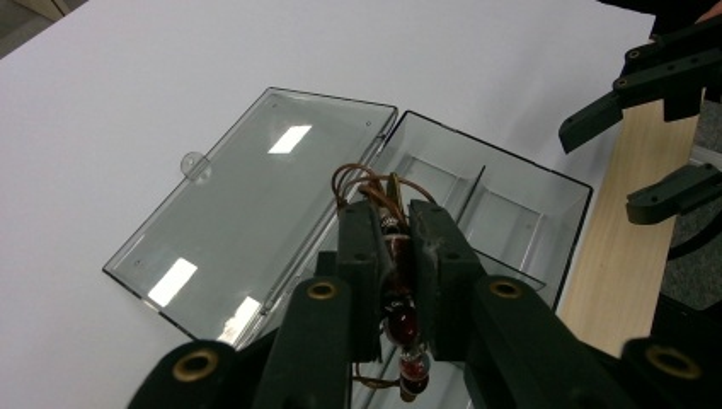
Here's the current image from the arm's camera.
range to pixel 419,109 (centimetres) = 31.0
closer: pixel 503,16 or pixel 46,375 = pixel 46,375
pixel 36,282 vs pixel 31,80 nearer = pixel 36,282
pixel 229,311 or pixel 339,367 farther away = pixel 229,311
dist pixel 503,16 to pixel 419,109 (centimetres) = 14.8
